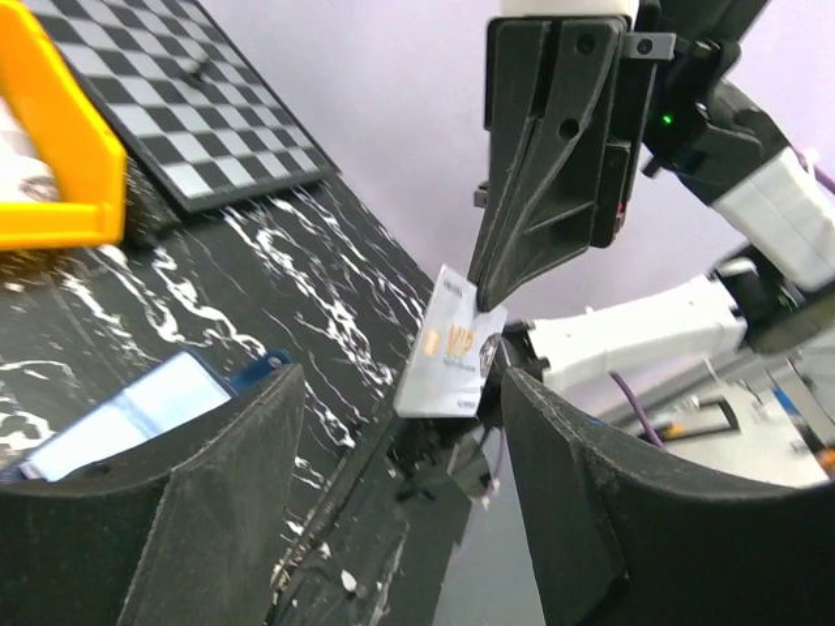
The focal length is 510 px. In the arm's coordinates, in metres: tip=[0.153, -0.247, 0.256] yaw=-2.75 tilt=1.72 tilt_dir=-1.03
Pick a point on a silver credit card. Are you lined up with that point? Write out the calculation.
Silver credit card: pixel (450, 346)
Where the gripper would land if lowered straight down: (68, 620)
Gap right in the image: about 0.029 m
Gap up in the image: about 0.041 m
Image right, in the arm's axes = (cos(yaw), sin(yaw)) = (cos(-2.75), sin(-2.75)) = (-0.924, -0.382)
Image up, in the arm's axes = (-sin(yaw), cos(yaw)) = (0.382, -0.924)
Move = gap right * image right + gap up * image up = 0.029 * (-0.924, -0.382) + 0.041 * (0.382, -0.924) = (-0.011, -0.049) m
Target = tip + move = (0.153, -0.247) + (-0.011, -0.049) = (0.142, -0.296) m
Distance to move = sqrt((-0.011)^2 + (-0.049)^2) = 0.050 m
Lined up (within 0.02 m)? 0.050 >= 0.02, so no
